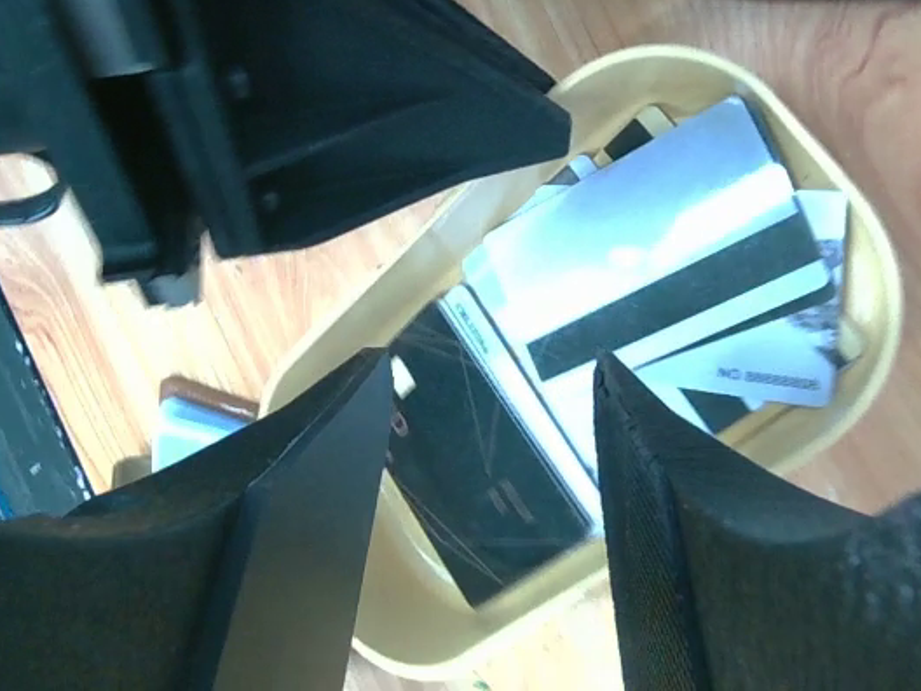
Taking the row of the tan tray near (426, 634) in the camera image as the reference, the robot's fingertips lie above it.
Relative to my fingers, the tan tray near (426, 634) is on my left.
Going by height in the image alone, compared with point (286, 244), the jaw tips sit lower.
